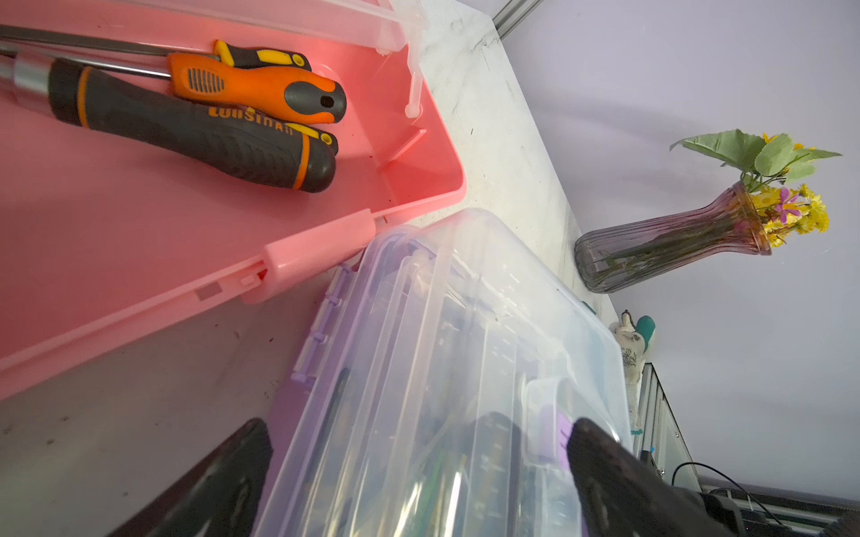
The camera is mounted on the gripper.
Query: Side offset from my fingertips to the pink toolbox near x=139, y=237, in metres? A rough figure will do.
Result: Something like 0.13 metres to the left.
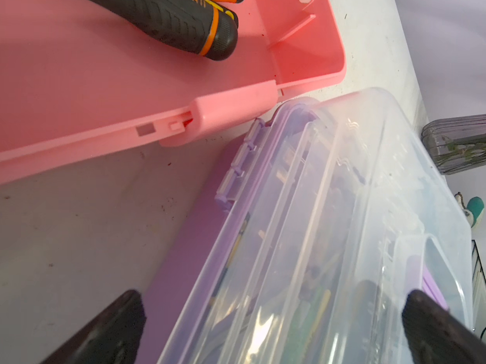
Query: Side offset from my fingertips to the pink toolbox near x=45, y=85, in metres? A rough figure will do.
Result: Something like 0.12 metres to the left.
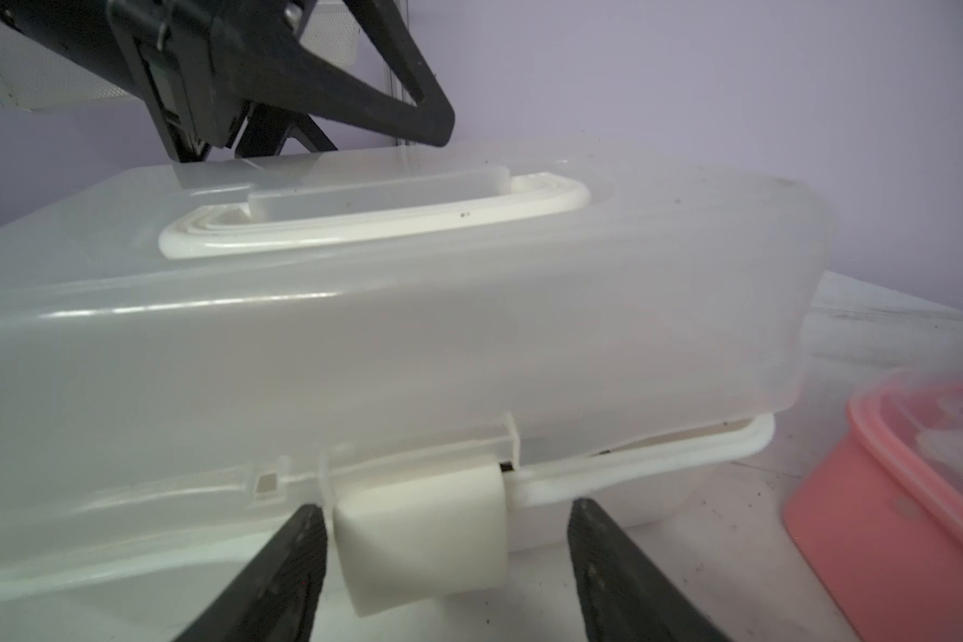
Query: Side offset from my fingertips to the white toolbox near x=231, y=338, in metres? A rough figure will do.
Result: Something like 0.05 metres to the left.
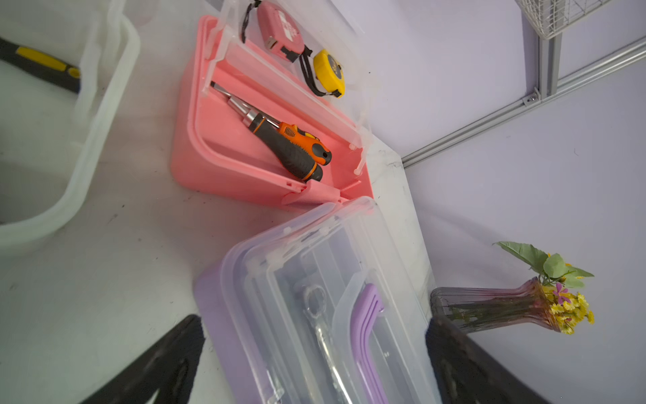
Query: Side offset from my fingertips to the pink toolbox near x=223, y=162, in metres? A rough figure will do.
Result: Something like 0.07 metres to the left.
